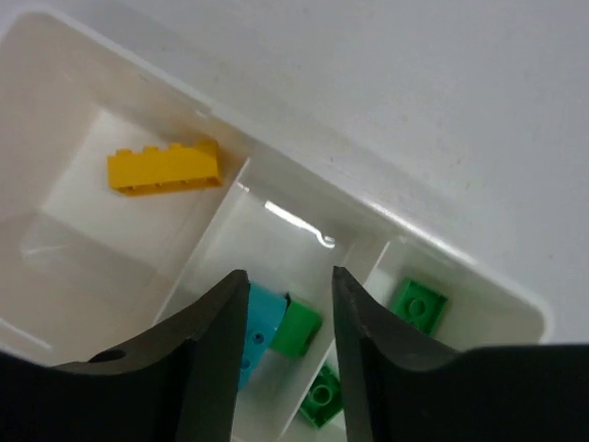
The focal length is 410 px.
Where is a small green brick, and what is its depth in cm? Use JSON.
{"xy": [417, 304], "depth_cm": 27.0}
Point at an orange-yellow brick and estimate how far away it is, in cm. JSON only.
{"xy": [153, 170], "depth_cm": 23.9}
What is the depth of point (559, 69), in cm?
31.3
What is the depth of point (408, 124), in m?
0.30
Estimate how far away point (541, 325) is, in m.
0.20
